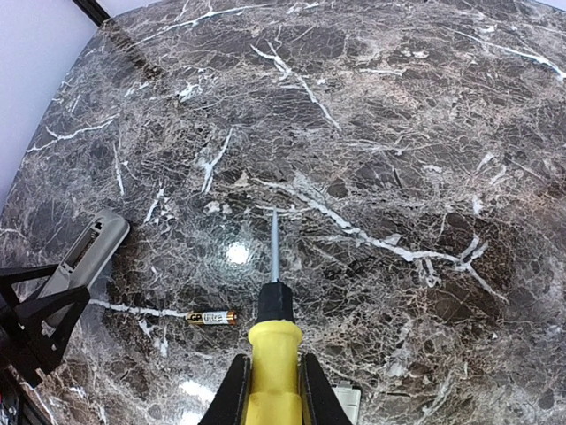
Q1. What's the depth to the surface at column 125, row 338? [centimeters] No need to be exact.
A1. 26

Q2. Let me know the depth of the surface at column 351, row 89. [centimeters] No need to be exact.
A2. 26

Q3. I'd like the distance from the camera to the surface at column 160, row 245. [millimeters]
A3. 274

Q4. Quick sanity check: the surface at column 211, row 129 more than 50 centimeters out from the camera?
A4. No

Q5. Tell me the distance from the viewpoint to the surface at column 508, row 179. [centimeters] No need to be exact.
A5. 20

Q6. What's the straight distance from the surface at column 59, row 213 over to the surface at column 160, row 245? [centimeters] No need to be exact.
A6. 20

